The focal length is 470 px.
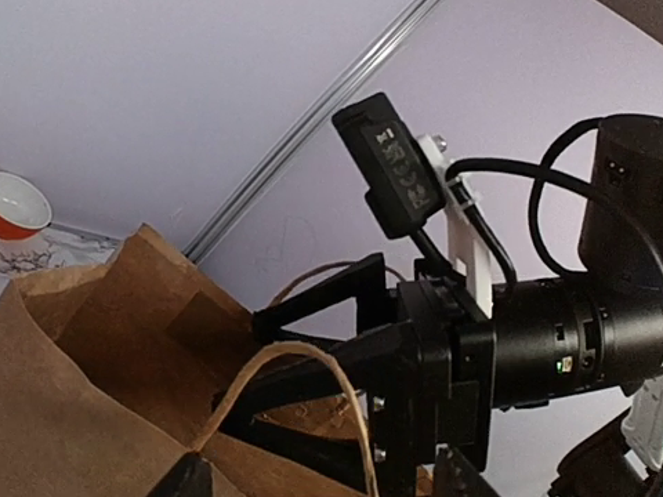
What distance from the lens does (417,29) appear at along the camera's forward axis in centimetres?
84.8

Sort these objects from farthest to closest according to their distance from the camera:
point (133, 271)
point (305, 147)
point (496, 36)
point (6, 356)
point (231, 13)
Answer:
point (305, 147) → point (496, 36) → point (231, 13) → point (133, 271) → point (6, 356)

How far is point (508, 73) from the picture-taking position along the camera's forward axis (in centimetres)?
75.0

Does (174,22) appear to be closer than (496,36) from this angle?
Yes

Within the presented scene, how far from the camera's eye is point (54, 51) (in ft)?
1.640

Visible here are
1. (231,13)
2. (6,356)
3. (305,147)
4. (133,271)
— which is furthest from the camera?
(305,147)

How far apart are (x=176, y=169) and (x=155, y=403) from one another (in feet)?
1.926

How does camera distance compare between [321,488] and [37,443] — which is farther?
[321,488]

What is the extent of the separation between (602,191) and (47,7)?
610 millimetres

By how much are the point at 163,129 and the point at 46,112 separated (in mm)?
204

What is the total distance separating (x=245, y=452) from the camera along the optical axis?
0.929ft

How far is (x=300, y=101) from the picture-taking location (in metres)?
0.861

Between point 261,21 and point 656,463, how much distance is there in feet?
2.504

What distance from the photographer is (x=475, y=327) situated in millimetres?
146

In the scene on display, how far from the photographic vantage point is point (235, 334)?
0.268 metres

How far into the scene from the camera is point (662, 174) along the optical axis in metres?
0.132

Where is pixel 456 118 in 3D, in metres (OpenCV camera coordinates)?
(0.222, -0.229, 0.784)

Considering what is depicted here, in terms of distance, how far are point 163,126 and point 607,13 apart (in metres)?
0.813

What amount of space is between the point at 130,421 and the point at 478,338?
12.1 centimetres

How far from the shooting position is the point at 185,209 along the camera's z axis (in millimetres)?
880

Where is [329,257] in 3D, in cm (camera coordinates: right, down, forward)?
(-0.4, 1.6, 84.7)

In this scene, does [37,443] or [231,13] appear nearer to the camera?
[37,443]

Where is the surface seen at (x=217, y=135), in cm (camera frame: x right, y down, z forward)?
(-20.3, -20.0, 79.7)
